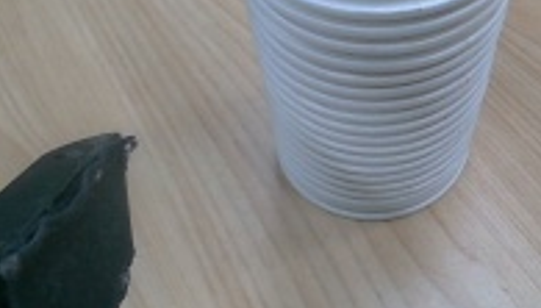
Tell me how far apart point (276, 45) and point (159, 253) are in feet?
0.314

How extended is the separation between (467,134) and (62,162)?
0.135 m

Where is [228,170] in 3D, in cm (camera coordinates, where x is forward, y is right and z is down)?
(22.9, -1.5, 0.6)

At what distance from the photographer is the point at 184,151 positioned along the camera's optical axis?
0.778 feet

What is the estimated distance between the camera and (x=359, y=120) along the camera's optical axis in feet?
0.521

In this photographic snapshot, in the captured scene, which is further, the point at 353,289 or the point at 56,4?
the point at 56,4

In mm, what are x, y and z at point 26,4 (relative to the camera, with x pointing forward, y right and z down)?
(294, -115, -72)

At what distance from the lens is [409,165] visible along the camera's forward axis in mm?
178

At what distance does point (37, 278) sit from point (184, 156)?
0.543 feet

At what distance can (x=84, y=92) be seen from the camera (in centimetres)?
25.9

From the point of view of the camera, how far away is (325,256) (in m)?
0.206

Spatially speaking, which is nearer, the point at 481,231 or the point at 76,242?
the point at 76,242

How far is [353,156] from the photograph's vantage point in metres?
0.175

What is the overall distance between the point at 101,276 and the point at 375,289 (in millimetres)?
128

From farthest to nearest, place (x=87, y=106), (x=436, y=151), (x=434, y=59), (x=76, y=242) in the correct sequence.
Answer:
(x=87, y=106) > (x=436, y=151) > (x=434, y=59) > (x=76, y=242)

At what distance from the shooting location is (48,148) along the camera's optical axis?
0.245 metres

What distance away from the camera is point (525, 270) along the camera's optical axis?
0.194 m

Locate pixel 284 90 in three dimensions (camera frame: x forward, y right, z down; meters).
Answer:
(0.168, 0.004, -0.018)

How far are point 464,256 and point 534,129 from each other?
6.1cm

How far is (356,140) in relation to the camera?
0.547 ft

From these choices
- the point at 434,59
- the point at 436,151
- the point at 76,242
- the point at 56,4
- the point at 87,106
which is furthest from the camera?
the point at 56,4

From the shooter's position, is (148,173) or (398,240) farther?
(148,173)
